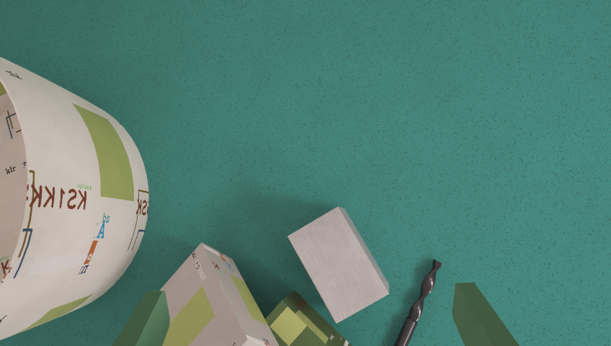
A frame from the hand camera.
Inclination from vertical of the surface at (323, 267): 90°
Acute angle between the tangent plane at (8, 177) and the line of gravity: 90°
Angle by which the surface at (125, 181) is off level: 86°
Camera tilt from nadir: 12°
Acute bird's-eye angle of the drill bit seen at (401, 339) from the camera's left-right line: 65°
